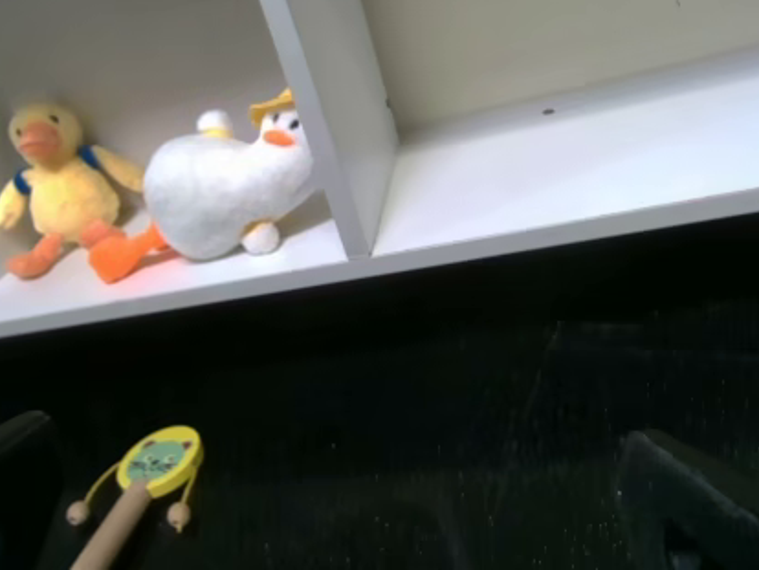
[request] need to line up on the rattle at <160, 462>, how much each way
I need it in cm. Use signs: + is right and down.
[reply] -11.0, 19.8
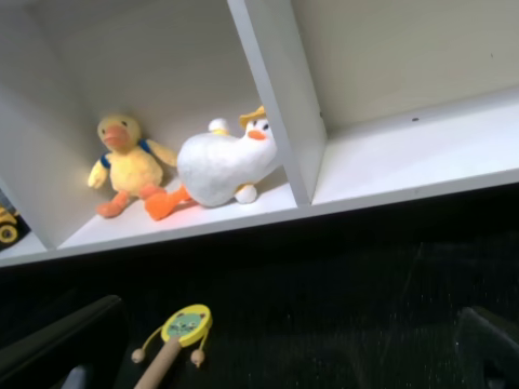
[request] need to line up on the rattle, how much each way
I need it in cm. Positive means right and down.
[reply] -11.0, 19.8
